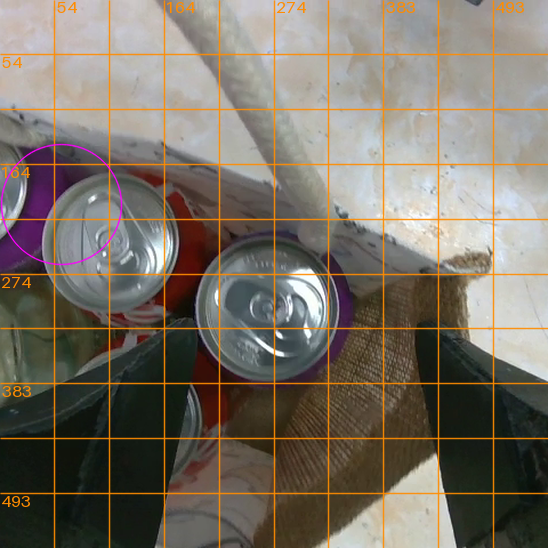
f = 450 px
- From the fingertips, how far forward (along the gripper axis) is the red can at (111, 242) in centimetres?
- Approx. 3.7 cm.
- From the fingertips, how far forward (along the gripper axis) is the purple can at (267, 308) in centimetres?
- Estimated 1.6 cm.
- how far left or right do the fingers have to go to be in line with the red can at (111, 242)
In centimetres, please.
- About 7.5 cm to the left.
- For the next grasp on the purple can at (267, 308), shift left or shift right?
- Pretty sure it's left.
